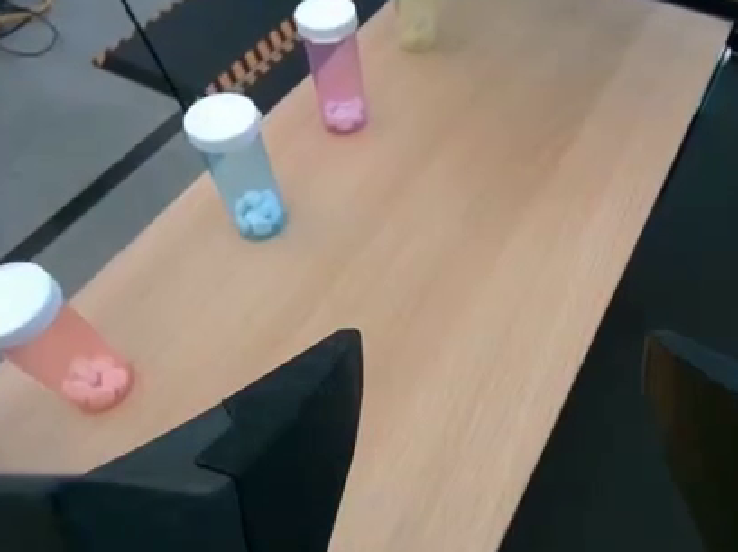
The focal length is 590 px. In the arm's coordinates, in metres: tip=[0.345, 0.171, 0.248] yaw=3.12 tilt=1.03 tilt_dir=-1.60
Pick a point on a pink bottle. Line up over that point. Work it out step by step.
Pink bottle: at (15, 318)
Spot straight below the gripper: (476, 520)
Gap right in the image ~ -0.131 m
Gap up in the image ~ 0.036 m
Image right, in the arm's axes = (cos(yaw), sin(yaw)) = (cos(3.12), sin(3.12)) = (-1.000, 0.022)
Image up, in the arm's axes = (-sin(yaw), cos(yaw)) = (-0.022, -1.000)
Move = gap right * image right + gap up * image up = -0.131 * (-1.000, 0.022) + 0.036 * (-0.022, -1.000) = (0.130, -0.039) m
Target = tip + move = (0.345, 0.171) + (0.130, -0.039) = (0.475, 0.132) m
Distance to move = sqrt(0.130**2 + (-0.039)**2) = 0.136 m
Lined up to begin with (within 0.02 m)? 0.136 >= 0.02, so no
